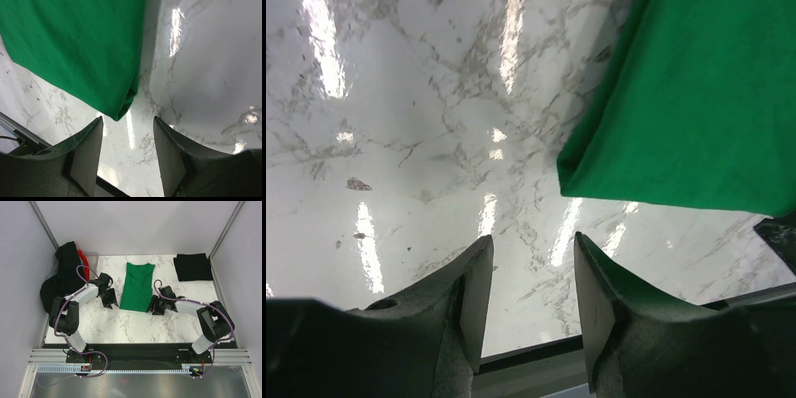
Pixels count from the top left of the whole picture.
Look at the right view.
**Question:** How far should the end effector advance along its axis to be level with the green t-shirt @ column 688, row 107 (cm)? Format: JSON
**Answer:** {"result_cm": 5}

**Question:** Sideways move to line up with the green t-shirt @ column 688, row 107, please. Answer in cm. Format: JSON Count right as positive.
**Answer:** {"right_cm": 7}

